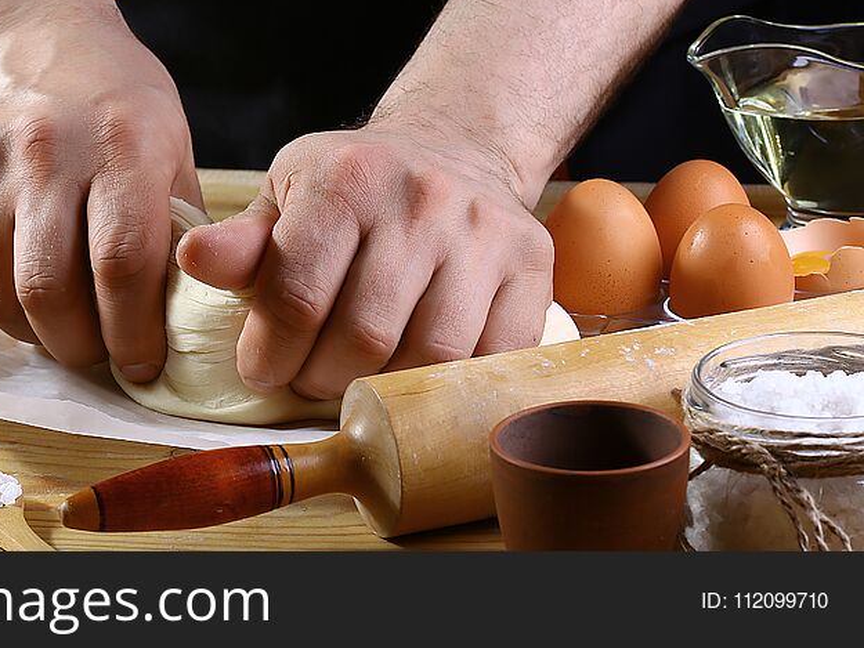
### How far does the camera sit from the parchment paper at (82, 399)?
Depth: 88.0 centimeters.

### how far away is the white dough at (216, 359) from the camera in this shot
85.3 centimeters or so.

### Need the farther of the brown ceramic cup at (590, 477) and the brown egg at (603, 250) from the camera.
That would be the brown egg.

